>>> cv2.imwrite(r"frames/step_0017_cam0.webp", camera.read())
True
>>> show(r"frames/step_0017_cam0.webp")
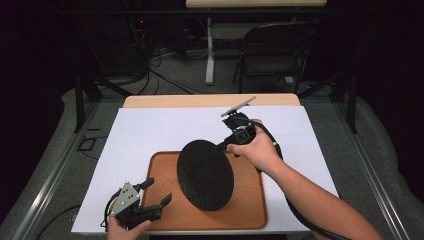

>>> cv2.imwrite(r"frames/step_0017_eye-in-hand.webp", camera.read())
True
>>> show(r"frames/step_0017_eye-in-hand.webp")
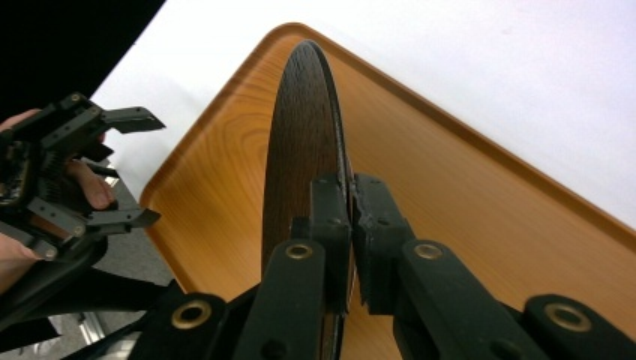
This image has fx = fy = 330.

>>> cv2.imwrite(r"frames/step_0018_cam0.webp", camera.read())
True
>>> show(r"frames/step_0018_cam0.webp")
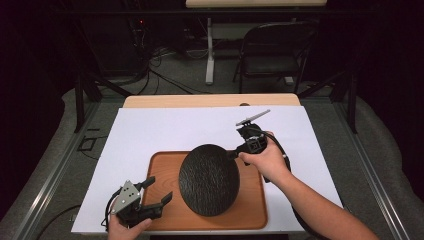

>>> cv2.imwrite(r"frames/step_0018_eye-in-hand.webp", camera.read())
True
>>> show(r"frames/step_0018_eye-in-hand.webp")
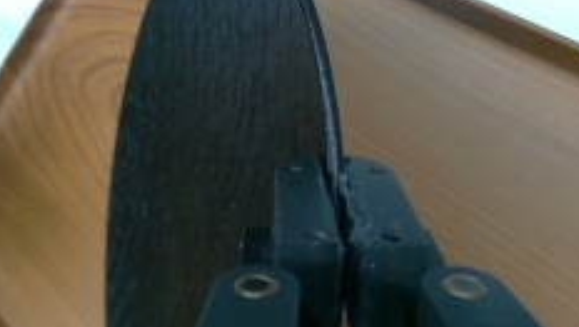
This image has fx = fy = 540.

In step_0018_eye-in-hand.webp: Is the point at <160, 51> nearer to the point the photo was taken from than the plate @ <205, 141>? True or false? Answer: False.
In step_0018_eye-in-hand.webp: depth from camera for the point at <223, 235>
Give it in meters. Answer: 0.170 m.
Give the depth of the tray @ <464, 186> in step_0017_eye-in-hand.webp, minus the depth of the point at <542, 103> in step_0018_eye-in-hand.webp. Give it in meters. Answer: 0.035 m.
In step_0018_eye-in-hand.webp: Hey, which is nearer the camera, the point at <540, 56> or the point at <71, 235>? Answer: The point at <540, 56>.
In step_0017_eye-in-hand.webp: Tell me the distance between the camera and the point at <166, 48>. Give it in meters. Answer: 0.411 m.
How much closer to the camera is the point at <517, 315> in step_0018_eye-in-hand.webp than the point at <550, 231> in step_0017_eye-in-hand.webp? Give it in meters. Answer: 0.149 m.
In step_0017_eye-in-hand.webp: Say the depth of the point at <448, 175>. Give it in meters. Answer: 0.249 m.
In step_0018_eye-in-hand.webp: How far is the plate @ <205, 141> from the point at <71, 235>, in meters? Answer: 0.144 m.
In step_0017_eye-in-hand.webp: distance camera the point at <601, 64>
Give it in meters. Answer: 0.230 m.
